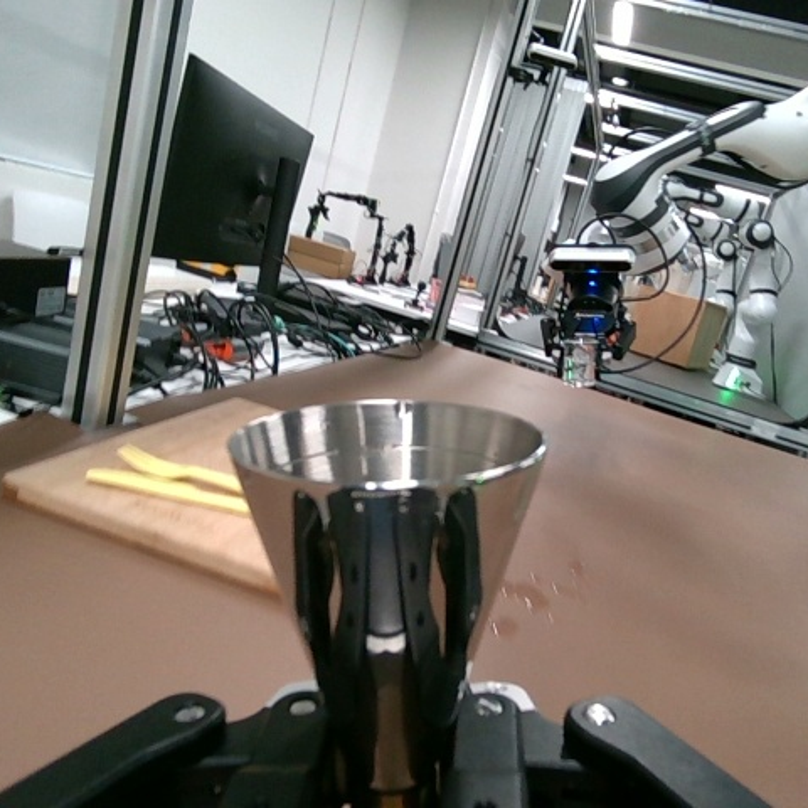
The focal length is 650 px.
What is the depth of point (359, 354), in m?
1.373
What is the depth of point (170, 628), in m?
0.380
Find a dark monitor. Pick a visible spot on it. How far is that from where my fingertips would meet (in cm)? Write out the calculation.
Where the fingertips would meet: pixel (411, 657), depth: about 16.4 cm
Dark monitor: pixel (238, 155), depth: about 119.0 cm
Forward = object depth - fingertip depth = 119.0 - 16.4 = 102.6 cm
Right of the fingertips: about -38.3 cm
Down from the fingertips: about -53.2 cm
Straight-line distance = sqrt(forward^2 + right^2 + down^2) = sqrt(102.6^2 + (-38.3)^2 + (-53.2)^2) = 121.8 cm
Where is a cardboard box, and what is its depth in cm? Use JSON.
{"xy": [329, 265], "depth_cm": 297.4}
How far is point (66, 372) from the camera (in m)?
0.586
